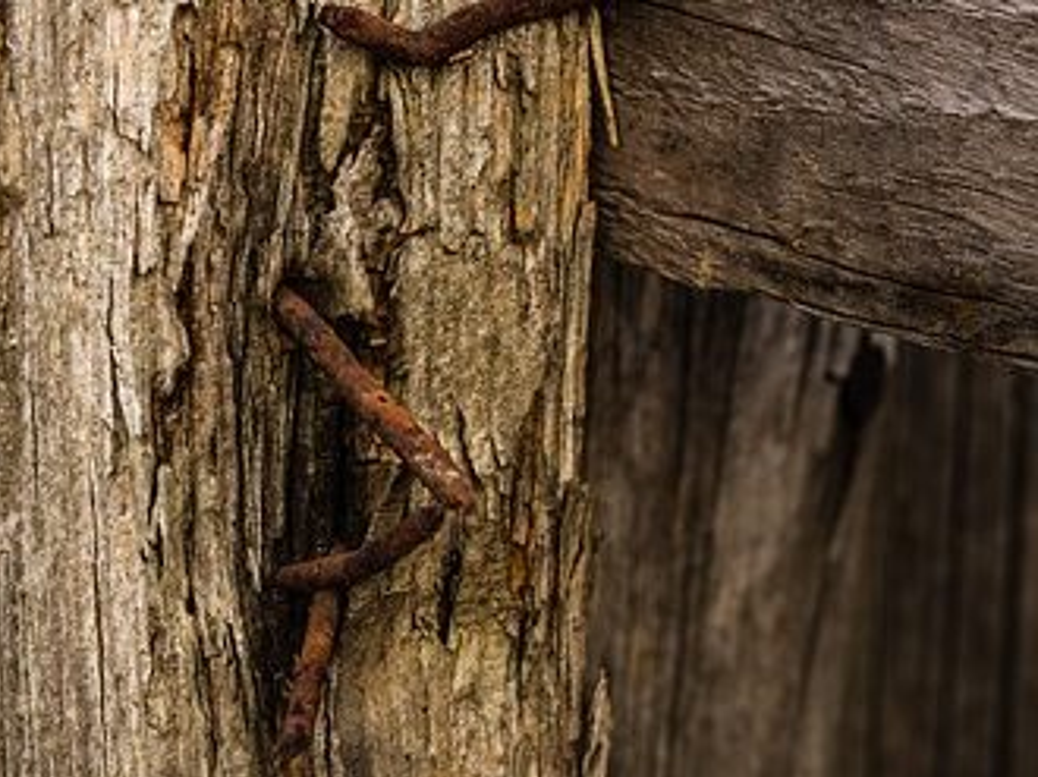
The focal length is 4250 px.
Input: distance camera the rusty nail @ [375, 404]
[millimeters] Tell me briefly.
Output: Seen from the camera, the rusty nail @ [375, 404] lies at a depth of 838 millimeters.
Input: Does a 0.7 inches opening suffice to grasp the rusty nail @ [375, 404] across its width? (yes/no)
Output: Yes
